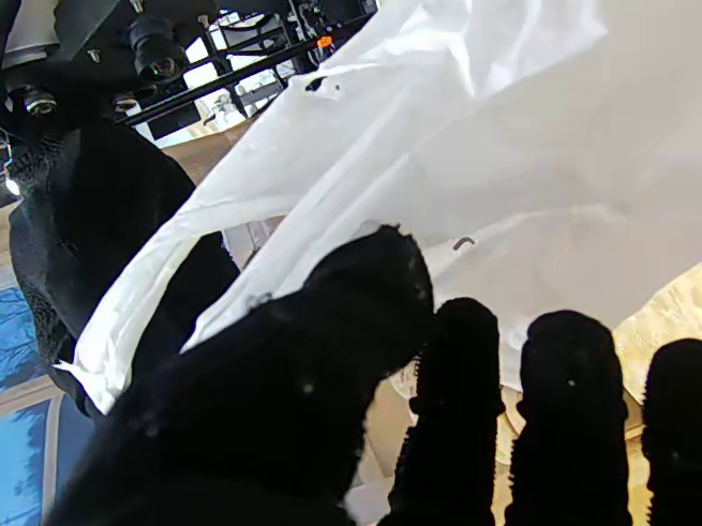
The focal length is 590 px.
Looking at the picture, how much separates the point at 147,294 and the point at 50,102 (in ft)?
0.32

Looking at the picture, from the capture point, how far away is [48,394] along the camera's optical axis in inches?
27.92

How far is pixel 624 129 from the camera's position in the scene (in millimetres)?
141

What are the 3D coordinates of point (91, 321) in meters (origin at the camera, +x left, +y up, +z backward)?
(0.078, -0.018, -0.182)

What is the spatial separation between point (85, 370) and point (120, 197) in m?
0.07

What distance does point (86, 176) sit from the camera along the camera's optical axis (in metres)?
0.22

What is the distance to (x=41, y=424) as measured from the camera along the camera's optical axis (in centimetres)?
67.2

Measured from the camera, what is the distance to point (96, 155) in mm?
222

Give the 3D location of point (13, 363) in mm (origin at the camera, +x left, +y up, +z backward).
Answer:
(437, -133, -781)

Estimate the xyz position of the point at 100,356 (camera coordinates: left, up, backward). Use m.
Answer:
(0.075, -0.028, -0.178)

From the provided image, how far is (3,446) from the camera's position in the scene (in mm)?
658

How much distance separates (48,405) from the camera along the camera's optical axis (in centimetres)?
69.2

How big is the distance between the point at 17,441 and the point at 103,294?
0.58m

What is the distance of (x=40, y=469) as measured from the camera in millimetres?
617

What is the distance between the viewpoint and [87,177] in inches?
8.54
